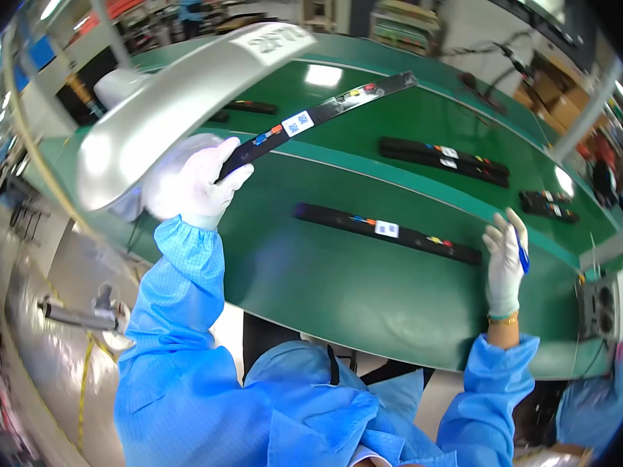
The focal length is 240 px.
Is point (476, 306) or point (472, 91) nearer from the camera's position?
point (476, 306)

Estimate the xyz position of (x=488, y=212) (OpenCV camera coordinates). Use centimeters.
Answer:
(35.7, -4.6, 38.2)

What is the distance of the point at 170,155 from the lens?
1.308ft

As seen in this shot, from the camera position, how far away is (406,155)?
0.441 m

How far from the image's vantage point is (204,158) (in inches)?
10.11

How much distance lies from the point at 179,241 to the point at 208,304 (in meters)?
0.116

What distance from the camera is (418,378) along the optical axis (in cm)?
50.0

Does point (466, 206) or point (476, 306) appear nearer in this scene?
point (476, 306)

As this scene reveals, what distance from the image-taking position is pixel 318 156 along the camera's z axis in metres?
0.447

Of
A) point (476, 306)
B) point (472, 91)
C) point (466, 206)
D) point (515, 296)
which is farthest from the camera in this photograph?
point (472, 91)

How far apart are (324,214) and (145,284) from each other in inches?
11.80

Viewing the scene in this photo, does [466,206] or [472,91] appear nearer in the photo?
[466,206]

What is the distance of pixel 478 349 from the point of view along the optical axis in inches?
10.73

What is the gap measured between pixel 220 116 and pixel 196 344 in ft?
1.612

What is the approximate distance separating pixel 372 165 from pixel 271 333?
18.31 inches

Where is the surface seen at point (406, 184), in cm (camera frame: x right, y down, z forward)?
(17.2, -9.0, 40.4)

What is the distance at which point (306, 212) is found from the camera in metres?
0.388

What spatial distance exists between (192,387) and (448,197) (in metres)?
0.474

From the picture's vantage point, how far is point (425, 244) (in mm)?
360

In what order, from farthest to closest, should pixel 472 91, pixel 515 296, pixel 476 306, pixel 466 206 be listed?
1. pixel 472 91
2. pixel 466 206
3. pixel 476 306
4. pixel 515 296

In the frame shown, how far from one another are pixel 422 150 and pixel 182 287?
0.494 metres

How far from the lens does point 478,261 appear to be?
34.8 centimetres

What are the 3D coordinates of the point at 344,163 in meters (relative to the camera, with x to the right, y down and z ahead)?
(0.063, -0.131, 0.430)
